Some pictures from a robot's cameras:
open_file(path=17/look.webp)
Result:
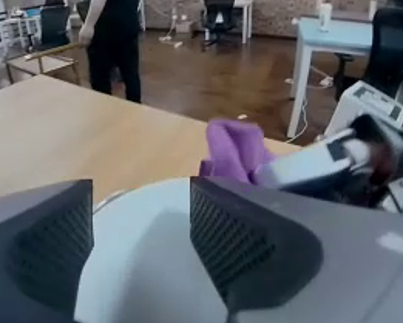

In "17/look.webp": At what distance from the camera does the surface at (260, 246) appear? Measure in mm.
68 millimetres
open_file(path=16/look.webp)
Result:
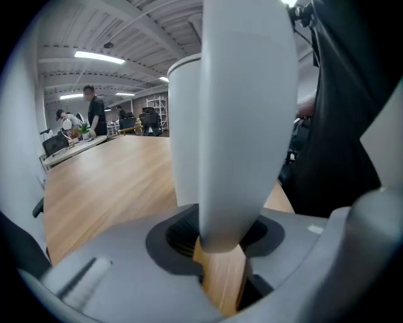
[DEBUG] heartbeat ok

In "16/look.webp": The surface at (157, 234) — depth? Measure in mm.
42 millimetres
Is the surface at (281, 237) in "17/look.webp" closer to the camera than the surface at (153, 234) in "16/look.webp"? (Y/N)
N
